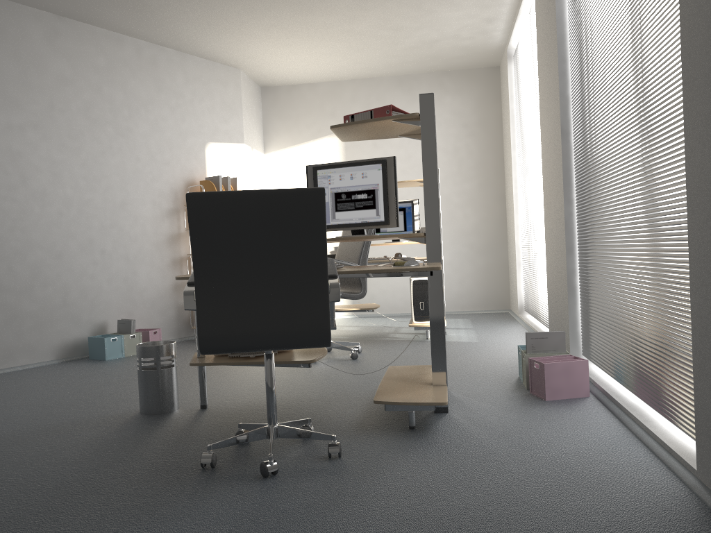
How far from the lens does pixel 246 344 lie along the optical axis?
2269mm

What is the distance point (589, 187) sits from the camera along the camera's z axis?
352 centimetres

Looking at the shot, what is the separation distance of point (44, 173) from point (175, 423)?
315 cm

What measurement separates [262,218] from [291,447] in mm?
1020

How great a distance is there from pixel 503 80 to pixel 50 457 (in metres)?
6.18

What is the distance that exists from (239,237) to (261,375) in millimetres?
2198

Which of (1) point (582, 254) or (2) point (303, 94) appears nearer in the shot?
(1) point (582, 254)

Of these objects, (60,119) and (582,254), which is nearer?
(582,254)

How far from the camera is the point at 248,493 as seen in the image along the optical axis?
211 centimetres

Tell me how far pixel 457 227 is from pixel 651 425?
17.2 ft

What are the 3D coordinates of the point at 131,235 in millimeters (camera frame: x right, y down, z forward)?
(-2131, -294, 5860)

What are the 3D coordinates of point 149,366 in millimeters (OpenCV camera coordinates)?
(-1091, 531, 3262)

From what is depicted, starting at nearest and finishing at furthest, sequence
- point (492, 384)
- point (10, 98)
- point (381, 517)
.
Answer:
point (381, 517) < point (492, 384) < point (10, 98)

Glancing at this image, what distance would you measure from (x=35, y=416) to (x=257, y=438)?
5.36 feet

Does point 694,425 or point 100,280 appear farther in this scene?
point 100,280

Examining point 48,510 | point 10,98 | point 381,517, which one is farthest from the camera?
point 10,98

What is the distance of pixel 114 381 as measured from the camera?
14.0 ft

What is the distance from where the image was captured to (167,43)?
20.1 ft

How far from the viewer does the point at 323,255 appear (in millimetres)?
2251

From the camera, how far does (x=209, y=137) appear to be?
6.69 m

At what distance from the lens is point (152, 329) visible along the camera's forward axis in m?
5.74

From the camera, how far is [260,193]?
7.08ft

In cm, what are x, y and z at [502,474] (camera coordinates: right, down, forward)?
(52, 73, 217)
